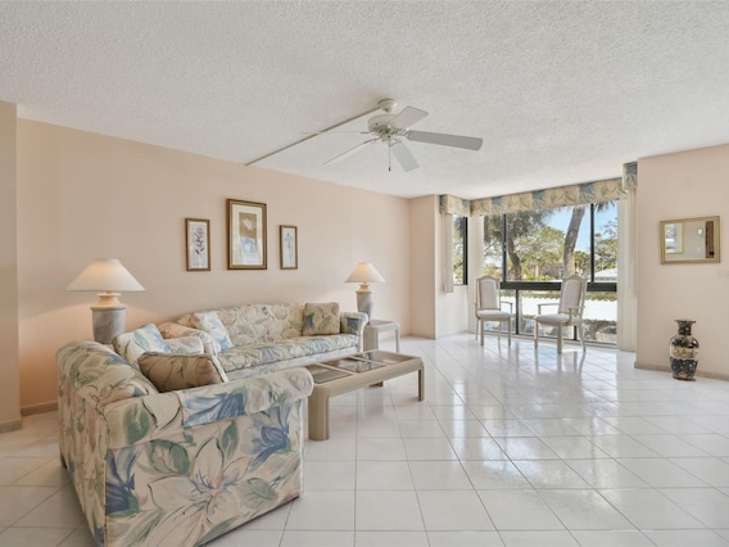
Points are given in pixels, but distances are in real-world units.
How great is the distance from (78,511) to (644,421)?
12.4ft

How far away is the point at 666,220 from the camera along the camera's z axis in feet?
14.1

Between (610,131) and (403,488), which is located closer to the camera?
(403,488)

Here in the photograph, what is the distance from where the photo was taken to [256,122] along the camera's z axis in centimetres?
314

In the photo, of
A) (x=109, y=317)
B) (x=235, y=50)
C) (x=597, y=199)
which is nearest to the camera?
(x=235, y=50)

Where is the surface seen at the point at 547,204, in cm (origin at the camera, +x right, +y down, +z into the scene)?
(287, -108, 592)

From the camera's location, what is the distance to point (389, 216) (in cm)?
638

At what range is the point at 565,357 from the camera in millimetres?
5007

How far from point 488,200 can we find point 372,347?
11.9 feet

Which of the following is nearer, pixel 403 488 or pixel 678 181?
pixel 403 488

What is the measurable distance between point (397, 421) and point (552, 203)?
456 centimetres

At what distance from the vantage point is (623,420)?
9.70 ft

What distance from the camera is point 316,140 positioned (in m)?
3.61

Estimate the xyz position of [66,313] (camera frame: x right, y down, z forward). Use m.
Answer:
(-2.65, 0.36, 3.16)

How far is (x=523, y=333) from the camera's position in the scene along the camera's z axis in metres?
6.65

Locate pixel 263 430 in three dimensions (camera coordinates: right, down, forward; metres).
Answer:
(-0.48, 0.75, 1.74)

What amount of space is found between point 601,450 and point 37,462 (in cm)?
361

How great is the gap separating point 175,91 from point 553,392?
4.15m

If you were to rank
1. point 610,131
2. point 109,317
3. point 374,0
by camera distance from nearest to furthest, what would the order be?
point 374,0 → point 109,317 → point 610,131

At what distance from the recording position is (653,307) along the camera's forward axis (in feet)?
14.4

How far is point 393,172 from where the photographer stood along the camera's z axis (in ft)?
15.9

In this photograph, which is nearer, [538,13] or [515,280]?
[538,13]

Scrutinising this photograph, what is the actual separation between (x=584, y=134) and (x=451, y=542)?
3604 mm
